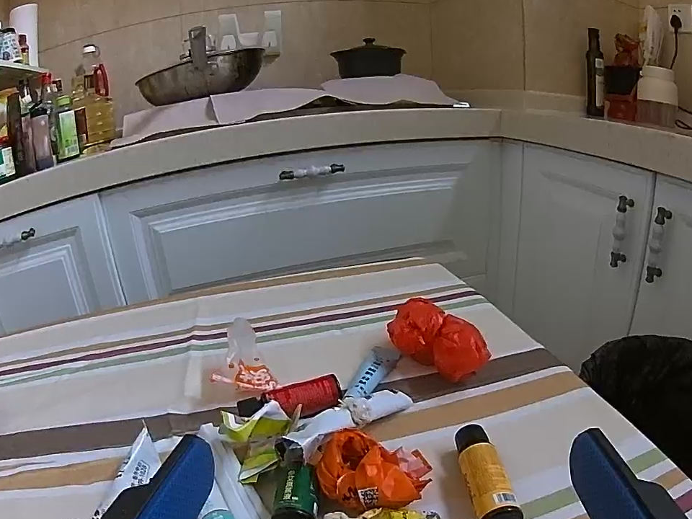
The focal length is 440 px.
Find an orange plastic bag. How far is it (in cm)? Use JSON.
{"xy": [357, 474], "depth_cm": 21.2}
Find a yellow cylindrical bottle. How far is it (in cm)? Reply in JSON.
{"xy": [498, 510], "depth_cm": 19.6}
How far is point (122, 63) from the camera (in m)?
0.95
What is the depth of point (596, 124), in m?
0.61
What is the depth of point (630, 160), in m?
0.57
